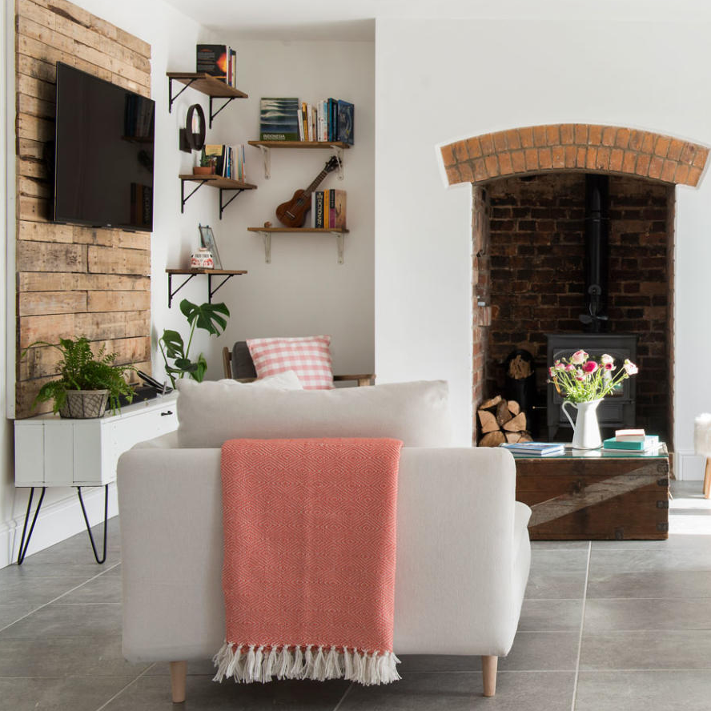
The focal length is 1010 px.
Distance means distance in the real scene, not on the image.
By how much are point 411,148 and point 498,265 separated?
4.20 ft

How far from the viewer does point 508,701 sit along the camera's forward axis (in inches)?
104

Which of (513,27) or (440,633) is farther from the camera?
(513,27)

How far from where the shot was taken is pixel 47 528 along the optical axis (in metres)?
4.48

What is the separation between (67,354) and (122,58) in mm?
1771

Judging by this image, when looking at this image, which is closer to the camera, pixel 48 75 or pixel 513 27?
pixel 48 75

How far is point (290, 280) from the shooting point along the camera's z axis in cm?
660

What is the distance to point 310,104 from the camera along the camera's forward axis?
647 centimetres

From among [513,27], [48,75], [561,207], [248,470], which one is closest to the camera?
[248,470]

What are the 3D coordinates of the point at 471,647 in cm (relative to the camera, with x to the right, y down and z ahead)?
(30, 74, 256)

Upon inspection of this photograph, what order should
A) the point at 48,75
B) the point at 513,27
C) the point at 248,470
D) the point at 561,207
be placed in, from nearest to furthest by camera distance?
the point at 248,470 → the point at 48,75 → the point at 513,27 → the point at 561,207

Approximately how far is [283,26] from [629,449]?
333 centimetres

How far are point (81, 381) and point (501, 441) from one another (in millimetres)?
2781

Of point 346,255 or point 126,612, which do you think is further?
point 346,255

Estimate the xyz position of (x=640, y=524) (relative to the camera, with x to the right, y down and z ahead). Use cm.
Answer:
(123, 73, 437)

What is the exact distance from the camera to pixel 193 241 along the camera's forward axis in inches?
245

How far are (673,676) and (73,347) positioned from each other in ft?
8.89

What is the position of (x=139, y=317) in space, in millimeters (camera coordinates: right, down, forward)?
(-1159, -204, 5444)

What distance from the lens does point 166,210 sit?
582 cm

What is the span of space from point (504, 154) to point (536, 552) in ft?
8.43

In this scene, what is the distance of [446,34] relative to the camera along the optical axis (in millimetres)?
5813

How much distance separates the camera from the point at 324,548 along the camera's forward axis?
2.54m

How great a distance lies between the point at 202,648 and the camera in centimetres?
261
